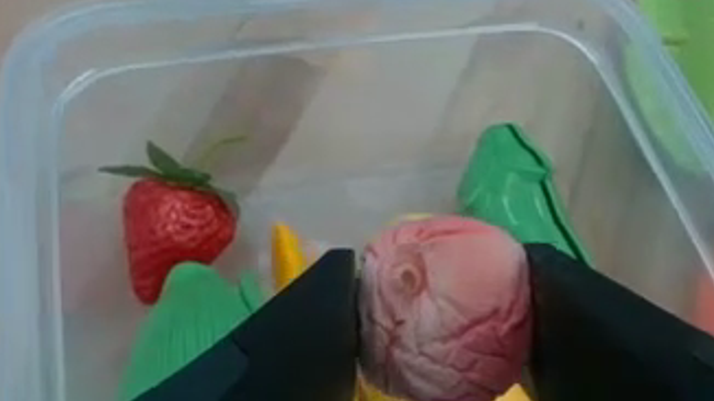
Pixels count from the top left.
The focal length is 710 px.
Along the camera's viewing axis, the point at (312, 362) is 7.1 cm out.
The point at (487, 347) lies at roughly 9.3 cm from the camera.
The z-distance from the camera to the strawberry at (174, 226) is 18.6 cm.
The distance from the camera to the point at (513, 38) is 21.0 cm.
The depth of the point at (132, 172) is 19.3 cm.
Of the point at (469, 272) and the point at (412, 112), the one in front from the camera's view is the point at (469, 272).
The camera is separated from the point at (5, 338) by 13.0 cm.
